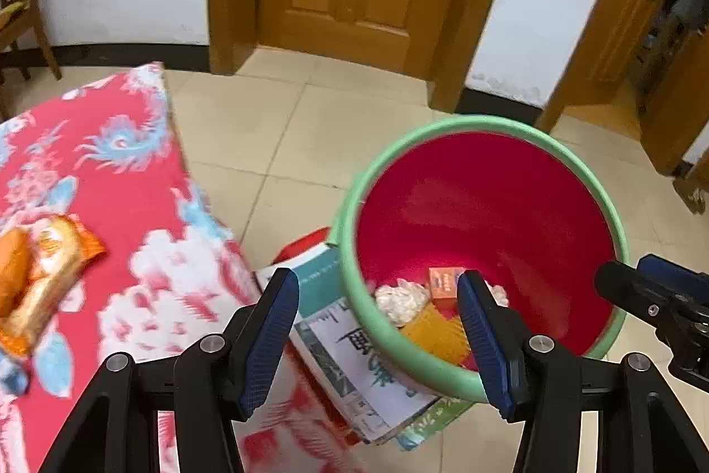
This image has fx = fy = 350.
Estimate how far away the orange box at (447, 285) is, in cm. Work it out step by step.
Physical span ≈ 5.4 cm
Edge pixels: (447, 267), (447, 308)
Apparent span = 308 - 267 = 41 px
Depth = focal length * physical span / apparent span = 350 * 5.4 / 41 = 46.1 cm
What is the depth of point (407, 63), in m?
1.405
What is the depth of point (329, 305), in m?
0.452
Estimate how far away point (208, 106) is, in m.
1.100
